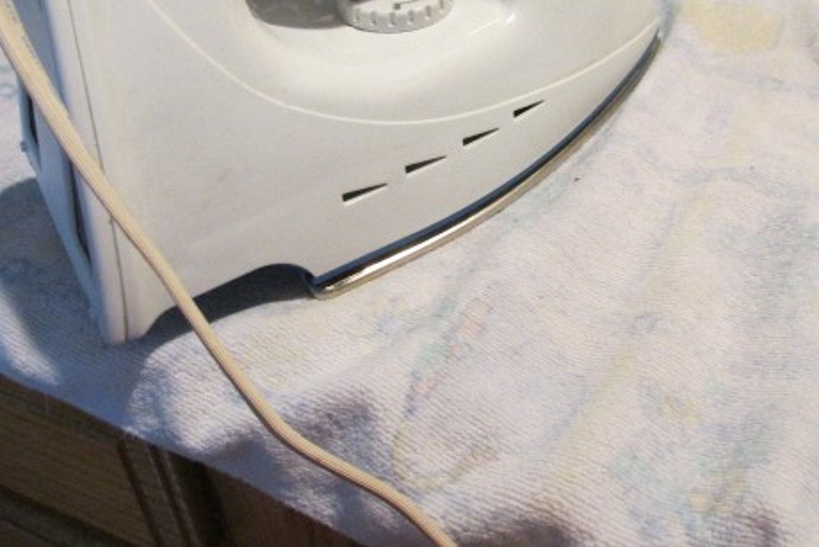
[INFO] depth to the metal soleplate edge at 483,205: 60.6 cm
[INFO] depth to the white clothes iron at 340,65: 56.8 cm
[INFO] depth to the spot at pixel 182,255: 53.0 cm
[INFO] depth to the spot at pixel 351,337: 54.7 cm
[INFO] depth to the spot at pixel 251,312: 55.8 cm
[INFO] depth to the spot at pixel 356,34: 59.3 cm
